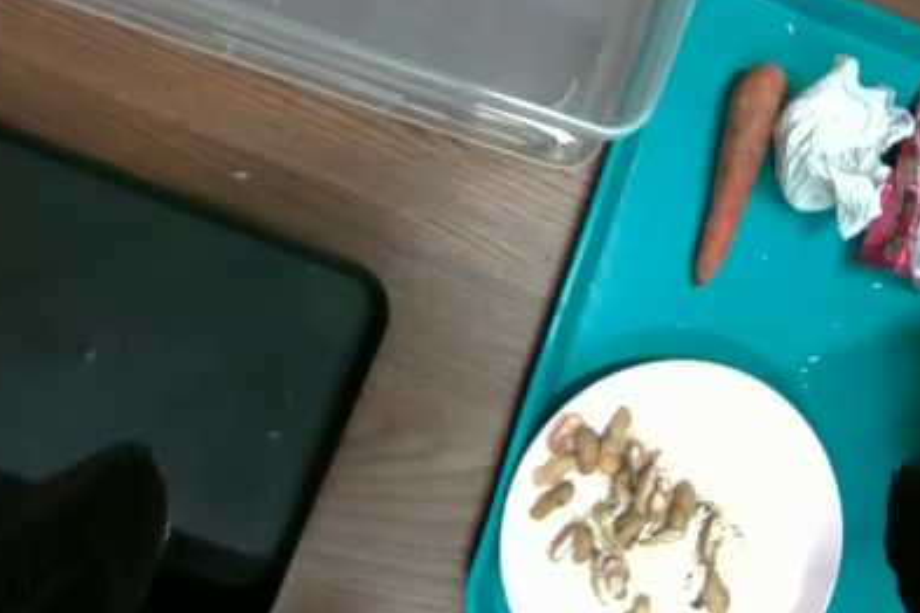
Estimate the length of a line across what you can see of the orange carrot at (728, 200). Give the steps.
Real size ≈ 12.3 cm
Opposite edges: (705, 281), (767, 63)
Size in the image = √((767 - 705)² + (281 - 63)²) = 227 px
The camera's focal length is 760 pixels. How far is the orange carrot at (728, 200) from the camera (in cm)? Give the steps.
Distance = focal length · real size / size in the image = 760 · 12.3 / 227 = 41.2 cm
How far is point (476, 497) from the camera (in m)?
0.405
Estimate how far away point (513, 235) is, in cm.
41.5
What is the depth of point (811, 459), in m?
0.414
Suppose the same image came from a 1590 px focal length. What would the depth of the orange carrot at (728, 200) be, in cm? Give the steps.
Distance = focal length · real size / size in the image = 1590 · 12.3 / 227 = 86.2 cm
